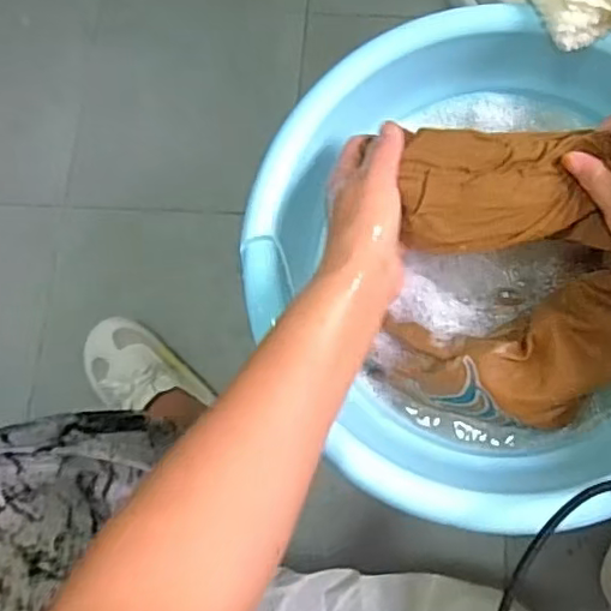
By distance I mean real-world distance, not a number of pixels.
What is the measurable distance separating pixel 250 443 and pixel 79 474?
0.247 meters

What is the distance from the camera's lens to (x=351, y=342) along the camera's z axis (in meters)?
0.392

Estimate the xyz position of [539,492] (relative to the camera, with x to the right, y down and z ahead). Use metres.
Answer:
(0.148, 0.117, 0.427)

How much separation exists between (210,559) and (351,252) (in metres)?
0.168

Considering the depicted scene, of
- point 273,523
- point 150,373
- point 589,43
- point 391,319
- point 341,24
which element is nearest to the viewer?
point 273,523

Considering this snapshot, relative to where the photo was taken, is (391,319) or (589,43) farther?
(391,319)

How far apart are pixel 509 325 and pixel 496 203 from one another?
0.103 metres

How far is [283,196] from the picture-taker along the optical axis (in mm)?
475

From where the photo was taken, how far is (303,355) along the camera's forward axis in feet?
1.237

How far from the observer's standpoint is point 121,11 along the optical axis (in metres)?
1.018

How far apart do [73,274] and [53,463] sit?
502 mm

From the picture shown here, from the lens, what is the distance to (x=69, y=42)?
3.398 feet

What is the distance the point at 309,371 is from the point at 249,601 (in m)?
0.108

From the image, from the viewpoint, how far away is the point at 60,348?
998mm

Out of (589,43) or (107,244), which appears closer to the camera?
(589,43)

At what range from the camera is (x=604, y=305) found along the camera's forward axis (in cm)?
44.1

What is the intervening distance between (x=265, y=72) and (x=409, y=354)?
603mm

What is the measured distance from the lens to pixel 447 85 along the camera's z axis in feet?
1.701

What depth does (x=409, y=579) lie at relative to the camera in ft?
2.132

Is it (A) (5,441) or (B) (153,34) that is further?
(B) (153,34)

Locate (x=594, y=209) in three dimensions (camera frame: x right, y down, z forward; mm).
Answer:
(192, -63, 424)

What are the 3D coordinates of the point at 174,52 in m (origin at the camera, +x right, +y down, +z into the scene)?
(-0.178, -0.360, 0.985)

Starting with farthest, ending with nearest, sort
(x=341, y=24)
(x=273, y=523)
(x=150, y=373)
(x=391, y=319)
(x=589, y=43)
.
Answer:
1. (x=341, y=24)
2. (x=150, y=373)
3. (x=391, y=319)
4. (x=589, y=43)
5. (x=273, y=523)
